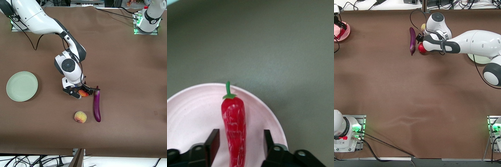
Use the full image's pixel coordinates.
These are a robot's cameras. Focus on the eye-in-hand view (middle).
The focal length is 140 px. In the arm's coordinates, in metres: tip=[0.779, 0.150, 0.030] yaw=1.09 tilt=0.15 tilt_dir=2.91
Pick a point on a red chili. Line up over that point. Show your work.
Red chili: pixel (234, 129)
Where the gripper would land: (241, 134)
Offset right in the picture ≈ -0.009 m
Offset up in the picture ≈ 0.008 m
Picture right, in the arm's axes = (cos(yaw), sin(yaw)) = (cos(1.09), sin(1.09)) = (0.462, 0.887)
Picture up, in the arm's axes = (-sin(yaw), cos(yaw)) = (-0.887, 0.462)
Move = offset right × picture right + offset up × picture up = -0.009 × (0.462, 0.887) + 0.008 × (-0.887, 0.462) = (-0.011, -0.004) m
Goal = tip + move = (0.779, 0.150) + (-0.011, -0.004) = (0.768, 0.146) m
Distance to move = √((-0.011)² + (-0.004)²) = 0.012 m
Lined up to begin with (within 0.02 m)? 0.012 < 0.02, so yes
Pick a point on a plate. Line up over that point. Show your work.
Plate: pixel (183, 121)
Where the gripper would land: (241, 134)
Offset right in the picture ≈ -0.091 m
Offset up in the picture ≈ 0.010 m
Picture right, in the arm's axes = (cos(yaw), sin(yaw)) = (cos(1.09), sin(1.09)) = (0.462, 0.887)
Picture up, in the arm's axes = (-sin(yaw), cos(yaw)) = (-0.887, 0.462)
Move = offset right × picture right + offset up × picture up = -0.091 × (0.462, 0.887) + 0.010 × (-0.887, 0.462) = (-0.051, -0.076) m
Goal = tip + move = (0.779, 0.150) + (-0.051, -0.076) = (0.728, 0.074) m
Distance to move = √((-0.051)² + (-0.076)²) = 0.092 m
Lined up to begin with (within 0.02 m)? 0.092 ≥ 0.02, so no
